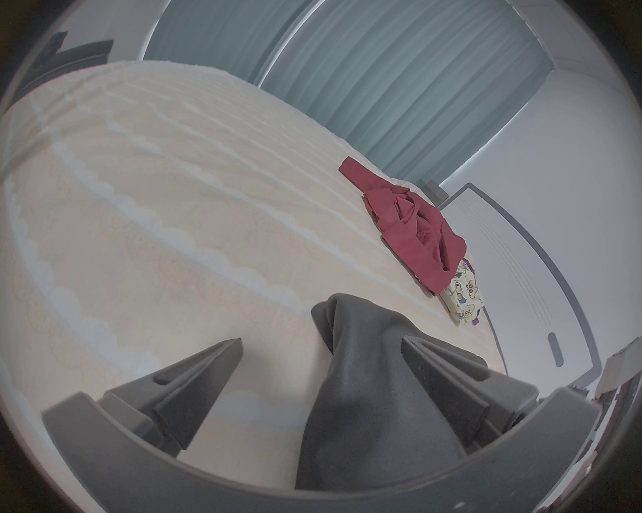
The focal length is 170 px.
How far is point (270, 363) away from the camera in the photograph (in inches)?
3.58

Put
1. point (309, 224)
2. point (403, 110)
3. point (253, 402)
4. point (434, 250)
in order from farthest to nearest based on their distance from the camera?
1. point (403, 110)
2. point (434, 250)
3. point (309, 224)
4. point (253, 402)

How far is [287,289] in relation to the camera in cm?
12.9

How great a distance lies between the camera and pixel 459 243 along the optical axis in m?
0.348

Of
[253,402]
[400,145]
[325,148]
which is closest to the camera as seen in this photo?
[253,402]

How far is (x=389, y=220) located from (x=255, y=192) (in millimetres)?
246

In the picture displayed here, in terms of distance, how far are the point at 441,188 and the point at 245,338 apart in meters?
1.801

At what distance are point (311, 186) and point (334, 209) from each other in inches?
2.01

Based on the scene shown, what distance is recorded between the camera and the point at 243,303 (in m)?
0.103

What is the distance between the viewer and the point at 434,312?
0.878 ft

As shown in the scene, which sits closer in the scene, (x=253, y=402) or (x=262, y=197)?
(x=253, y=402)

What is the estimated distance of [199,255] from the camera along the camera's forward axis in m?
0.101

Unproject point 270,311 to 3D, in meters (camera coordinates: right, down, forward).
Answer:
(-0.034, 0.037, 0.111)

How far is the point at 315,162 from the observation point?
0.349 metres

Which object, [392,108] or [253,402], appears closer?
[253,402]

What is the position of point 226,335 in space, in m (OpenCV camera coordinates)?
(-0.054, 0.045, 0.086)

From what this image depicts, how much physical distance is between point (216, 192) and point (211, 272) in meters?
0.082

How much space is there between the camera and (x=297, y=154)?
1.045 feet

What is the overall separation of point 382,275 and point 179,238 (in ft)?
0.737

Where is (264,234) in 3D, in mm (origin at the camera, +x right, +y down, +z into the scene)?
(-49, -19, 145)

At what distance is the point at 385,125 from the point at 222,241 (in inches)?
61.87

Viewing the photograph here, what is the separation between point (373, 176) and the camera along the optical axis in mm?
384

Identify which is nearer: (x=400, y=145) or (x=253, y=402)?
(x=253, y=402)
